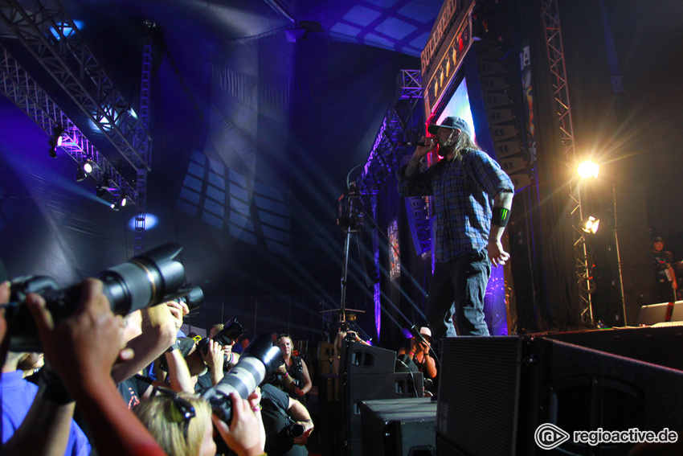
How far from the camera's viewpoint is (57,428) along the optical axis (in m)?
0.70

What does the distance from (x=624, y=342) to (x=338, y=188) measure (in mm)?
10468

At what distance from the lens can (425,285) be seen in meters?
8.26

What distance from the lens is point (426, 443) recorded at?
1.75 m

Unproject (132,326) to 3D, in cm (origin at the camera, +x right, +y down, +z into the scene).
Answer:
(-65, 30, 128)

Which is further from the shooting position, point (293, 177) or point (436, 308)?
point (293, 177)

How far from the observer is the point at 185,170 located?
11.0m

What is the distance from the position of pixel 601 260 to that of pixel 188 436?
434 centimetres

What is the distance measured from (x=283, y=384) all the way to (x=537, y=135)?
3.86 meters

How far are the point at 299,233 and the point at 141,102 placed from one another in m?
5.58

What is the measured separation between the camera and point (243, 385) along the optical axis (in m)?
1.04

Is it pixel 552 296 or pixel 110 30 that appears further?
pixel 110 30

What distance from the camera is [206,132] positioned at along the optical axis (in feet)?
34.8

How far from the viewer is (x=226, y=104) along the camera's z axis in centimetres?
988

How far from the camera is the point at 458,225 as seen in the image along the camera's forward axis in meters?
2.15

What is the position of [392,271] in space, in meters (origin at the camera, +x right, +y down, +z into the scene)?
(1.29, 1.10, 10.46)

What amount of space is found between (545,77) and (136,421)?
466 centimetres

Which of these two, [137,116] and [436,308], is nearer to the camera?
[436,308]

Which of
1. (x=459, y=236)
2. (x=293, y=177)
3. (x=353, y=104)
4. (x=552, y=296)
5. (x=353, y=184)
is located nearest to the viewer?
(x=459, y=236)

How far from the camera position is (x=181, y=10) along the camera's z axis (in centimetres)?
744

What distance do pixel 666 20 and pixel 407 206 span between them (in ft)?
14.3

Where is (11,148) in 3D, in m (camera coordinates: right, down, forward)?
(-7.49, -1.81, 9.41)

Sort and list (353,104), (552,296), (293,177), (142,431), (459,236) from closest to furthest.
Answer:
(142,431) → (459,236) → (552,296) → (353,104) → (293,177)
